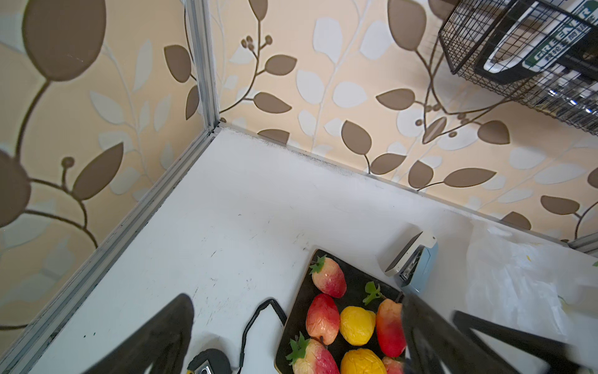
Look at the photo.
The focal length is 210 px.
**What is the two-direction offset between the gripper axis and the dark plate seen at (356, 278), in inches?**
The gripper should go 4.6 in to the right and 9.9 in down.

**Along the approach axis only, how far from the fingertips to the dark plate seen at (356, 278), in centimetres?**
Close to 23.2 cm.

